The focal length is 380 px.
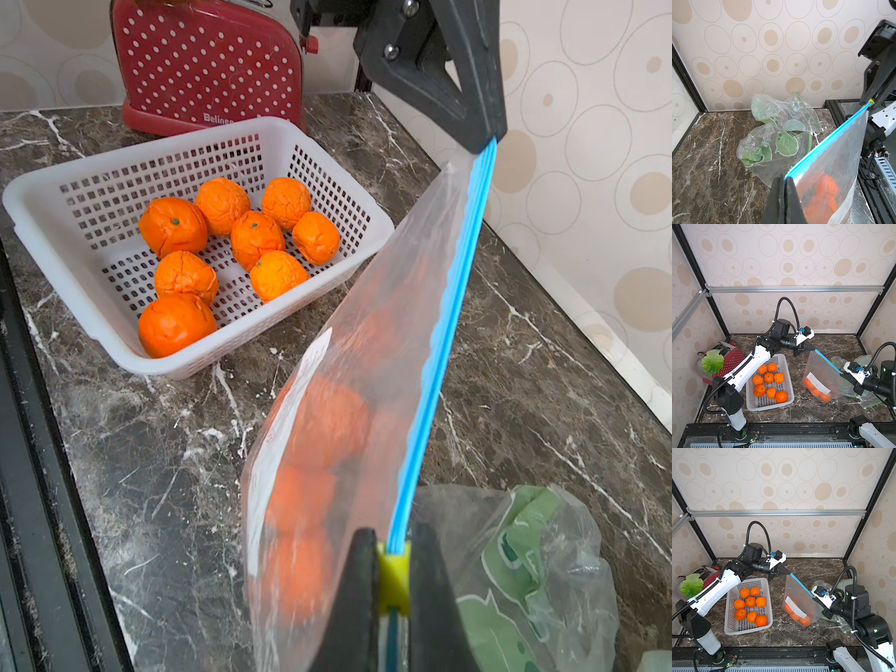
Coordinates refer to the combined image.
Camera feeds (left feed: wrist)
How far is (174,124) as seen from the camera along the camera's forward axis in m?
0.621

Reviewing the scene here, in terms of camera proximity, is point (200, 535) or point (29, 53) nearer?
point (200, 535)

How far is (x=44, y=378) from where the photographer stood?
441 millimetres

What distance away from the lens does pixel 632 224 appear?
1.741 ft

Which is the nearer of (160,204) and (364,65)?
(364,65)

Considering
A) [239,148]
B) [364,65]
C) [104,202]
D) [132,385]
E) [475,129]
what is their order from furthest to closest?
[239,148], [104,202], [132,385], [364,65], [475,129]

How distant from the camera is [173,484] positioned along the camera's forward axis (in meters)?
0.405

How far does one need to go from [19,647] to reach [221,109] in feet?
2.028

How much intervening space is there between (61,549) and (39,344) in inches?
7.91

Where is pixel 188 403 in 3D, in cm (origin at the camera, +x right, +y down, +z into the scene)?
(-15.8, 6.9, 44.8)

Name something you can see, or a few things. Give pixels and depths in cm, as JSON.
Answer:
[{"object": "blue zip strip", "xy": [444, 349], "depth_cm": 10.0}, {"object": "yellow slider", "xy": [393, 572], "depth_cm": 8.1}]

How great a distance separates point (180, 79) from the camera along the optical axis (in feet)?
1.893

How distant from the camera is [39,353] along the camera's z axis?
451 mm

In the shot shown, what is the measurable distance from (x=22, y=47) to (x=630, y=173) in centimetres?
93.1

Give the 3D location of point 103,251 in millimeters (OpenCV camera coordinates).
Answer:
(-279, -97, 511)

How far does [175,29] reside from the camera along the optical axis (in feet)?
1.744

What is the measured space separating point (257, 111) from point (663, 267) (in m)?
0.674

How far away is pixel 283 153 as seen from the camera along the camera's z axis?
1.904 feet
